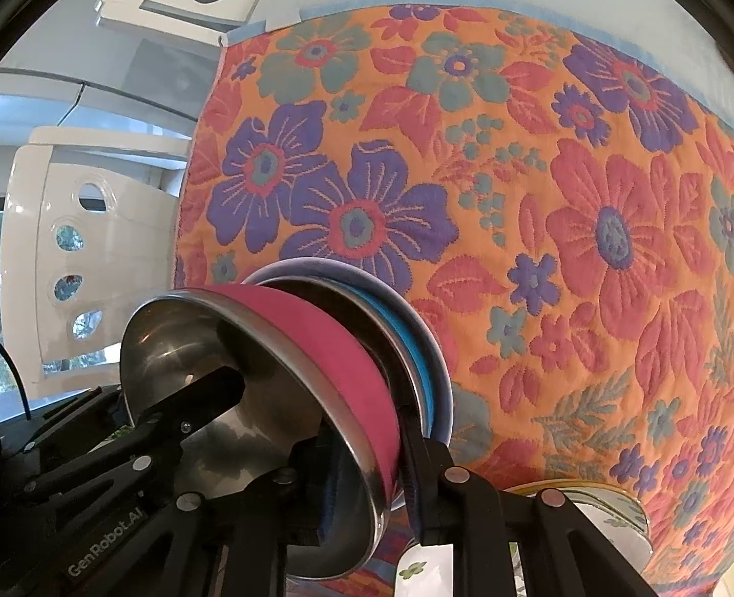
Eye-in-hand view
- range to pixel column 358, row 588 (cm): 21.1
- Euclidean distance pixel column 302, row 65 to pixel column 388, row 459 (cm): 26.0
- distance camera to pixel column 452, row 288 (cm): 17.3
- pixel column 552, row 228 minus pixel column 388, row 459 depth (cm): 6.6
- 3D dist pixel column 552, row 228 to pixel column 358, row 588 (cm): 34.2
- straight-line distance pixel column 192, row 177 to pixel column 452, row 288 (cm): 22.8
